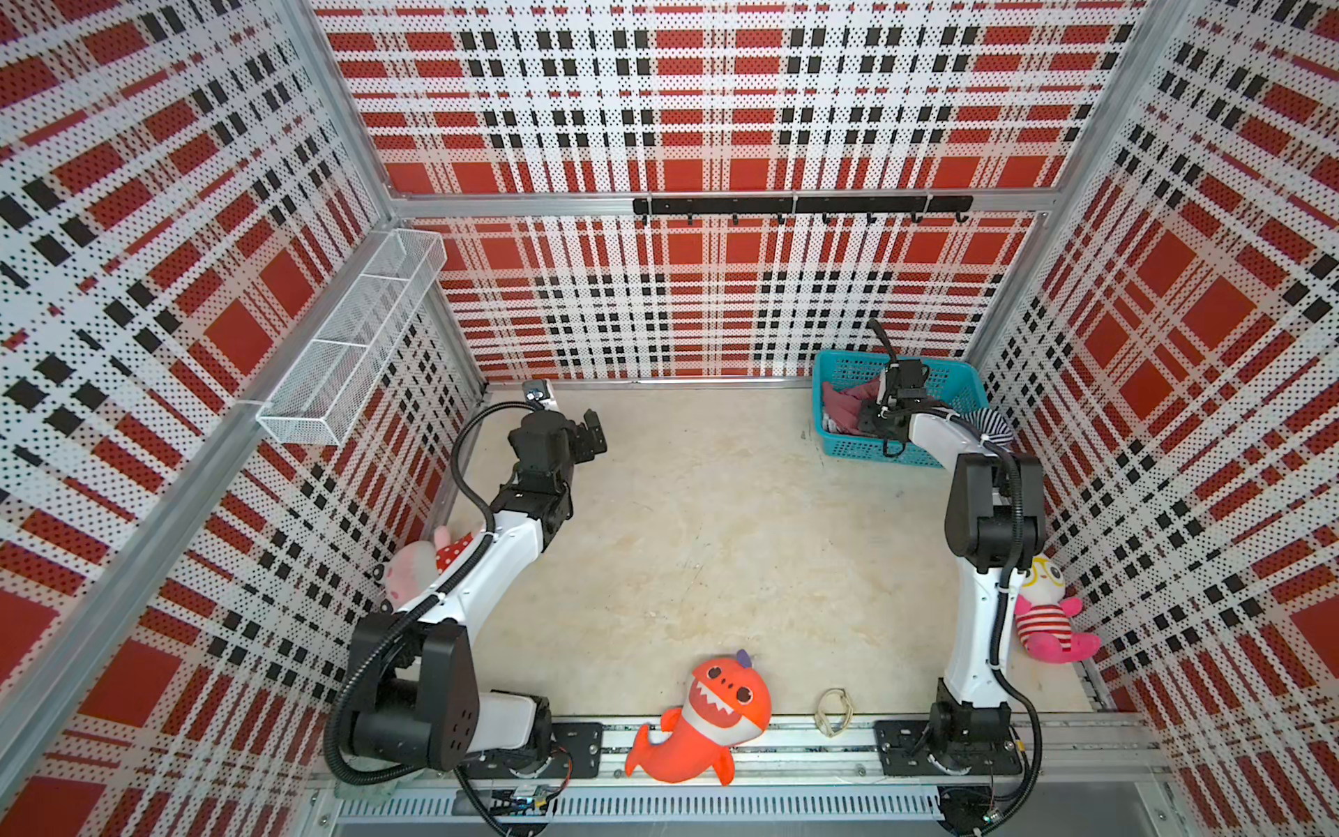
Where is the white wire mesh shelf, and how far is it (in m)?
(319, 402), 0.698 m
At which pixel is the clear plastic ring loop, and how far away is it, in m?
(836, 690), 0.797 m
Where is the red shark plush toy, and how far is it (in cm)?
(732, 689), 72.2 cm
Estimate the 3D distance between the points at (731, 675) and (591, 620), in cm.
27.5
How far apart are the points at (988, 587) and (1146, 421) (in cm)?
40.7
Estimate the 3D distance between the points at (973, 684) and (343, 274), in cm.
107.5
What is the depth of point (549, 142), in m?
0.85
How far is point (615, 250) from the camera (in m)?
1.01
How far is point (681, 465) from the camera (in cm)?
109.6
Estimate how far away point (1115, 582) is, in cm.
82.6
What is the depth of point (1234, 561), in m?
0.64
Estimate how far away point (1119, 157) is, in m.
0.81
